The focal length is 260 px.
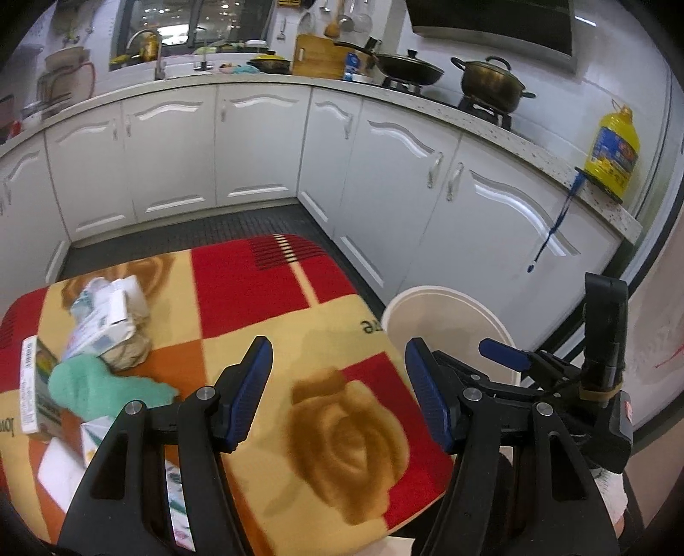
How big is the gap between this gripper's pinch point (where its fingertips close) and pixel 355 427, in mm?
118

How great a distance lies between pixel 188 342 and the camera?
0.23 m

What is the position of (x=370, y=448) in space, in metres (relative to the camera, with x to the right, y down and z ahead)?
(0.027, 0.142, 0.190)

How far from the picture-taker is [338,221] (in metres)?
1.13

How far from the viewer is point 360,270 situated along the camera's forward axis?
104.9cm

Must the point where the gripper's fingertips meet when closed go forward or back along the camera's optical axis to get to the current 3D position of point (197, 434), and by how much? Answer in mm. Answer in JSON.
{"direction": "back", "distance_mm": 75}

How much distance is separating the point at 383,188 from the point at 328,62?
39.69 inches

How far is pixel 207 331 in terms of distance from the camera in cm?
24.4

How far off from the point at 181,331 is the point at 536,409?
0.29 metres

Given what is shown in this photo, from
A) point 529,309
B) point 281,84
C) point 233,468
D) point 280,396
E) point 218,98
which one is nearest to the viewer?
point 233,468

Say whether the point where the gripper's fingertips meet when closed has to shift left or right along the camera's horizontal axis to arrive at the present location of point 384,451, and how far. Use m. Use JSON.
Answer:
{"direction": "right", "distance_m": 0.039}

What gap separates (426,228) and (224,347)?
634 mm

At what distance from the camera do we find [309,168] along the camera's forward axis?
49.91 inches

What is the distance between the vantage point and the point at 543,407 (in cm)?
6.1

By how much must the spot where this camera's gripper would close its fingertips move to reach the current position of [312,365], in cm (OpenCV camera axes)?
(-2.5, 4.7, 11.0)

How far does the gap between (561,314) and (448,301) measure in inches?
10.57

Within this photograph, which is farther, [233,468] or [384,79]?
[384,79]

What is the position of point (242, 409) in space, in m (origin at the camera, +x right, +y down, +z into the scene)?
(-0.032, 0.044, 0.077)

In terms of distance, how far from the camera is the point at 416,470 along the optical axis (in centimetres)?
17.7

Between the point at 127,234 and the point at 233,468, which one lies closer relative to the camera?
the point at 233,468

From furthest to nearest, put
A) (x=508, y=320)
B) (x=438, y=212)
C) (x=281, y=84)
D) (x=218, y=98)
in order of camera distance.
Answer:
(x=281, y=84)
(x=218, y=98)
(x=438, y=212)
(x=508, y=320)

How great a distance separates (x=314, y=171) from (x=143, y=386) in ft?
4.06

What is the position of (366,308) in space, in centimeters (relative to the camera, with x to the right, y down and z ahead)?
(3.3, 3.4, 31.5)

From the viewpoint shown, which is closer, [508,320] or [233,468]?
[233,468]

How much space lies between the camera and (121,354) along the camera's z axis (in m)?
0.17

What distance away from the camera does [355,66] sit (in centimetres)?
112.7

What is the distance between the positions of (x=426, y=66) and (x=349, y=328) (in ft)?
3.68
